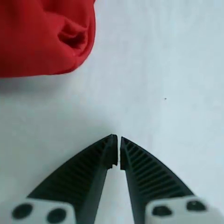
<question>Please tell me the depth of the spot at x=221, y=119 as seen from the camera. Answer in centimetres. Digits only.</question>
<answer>12.9</answer>
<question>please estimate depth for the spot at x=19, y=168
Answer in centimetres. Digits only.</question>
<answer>12.4</answer>
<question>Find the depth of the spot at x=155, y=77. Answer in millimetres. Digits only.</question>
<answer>124</answer>
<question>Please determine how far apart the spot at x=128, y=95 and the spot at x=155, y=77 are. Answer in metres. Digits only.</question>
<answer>0.020</answer>
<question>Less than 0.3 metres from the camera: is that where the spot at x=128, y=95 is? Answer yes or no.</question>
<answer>Yes.</answer>
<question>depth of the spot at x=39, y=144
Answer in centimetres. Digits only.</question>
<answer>12.3</answer>
